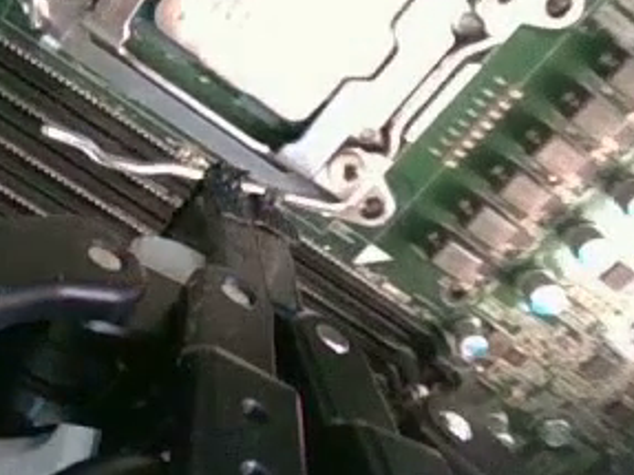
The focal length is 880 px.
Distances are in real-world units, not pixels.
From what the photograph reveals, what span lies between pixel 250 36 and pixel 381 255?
6.3cm

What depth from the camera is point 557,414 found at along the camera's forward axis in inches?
9.36

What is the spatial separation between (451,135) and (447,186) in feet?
0.039

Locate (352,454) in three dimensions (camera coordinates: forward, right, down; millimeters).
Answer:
(99, 4, 24)

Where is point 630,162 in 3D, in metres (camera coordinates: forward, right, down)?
(0.205, 0.067, -0.016)

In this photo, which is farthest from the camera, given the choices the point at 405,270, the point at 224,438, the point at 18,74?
the point at 405,270

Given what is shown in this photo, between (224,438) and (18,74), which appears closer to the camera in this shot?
(224,438)

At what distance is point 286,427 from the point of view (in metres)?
0.092

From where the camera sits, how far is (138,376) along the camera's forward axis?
0.110m

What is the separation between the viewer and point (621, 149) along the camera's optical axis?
20.3 centimetres

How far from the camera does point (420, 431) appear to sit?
0.115 m

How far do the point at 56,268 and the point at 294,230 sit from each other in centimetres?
10.7

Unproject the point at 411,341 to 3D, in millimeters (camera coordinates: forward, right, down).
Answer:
(219, 22, 25)

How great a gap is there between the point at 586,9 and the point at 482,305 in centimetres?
7.1

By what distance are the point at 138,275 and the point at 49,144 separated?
0.287 feet

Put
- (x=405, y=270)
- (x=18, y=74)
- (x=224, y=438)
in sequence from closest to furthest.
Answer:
(x=224, y=438)
(x=18, y=74)
(x=405, y=270)

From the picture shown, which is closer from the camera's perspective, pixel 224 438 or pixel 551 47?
pixel 224 438

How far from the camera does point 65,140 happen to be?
0.186 m

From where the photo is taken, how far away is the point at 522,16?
0.183 m

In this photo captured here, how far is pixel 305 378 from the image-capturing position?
114 millimetres

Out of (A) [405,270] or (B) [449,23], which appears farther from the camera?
(A) [405,270]

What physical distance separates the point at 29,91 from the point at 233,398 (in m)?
0.113

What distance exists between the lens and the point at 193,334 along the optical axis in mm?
104
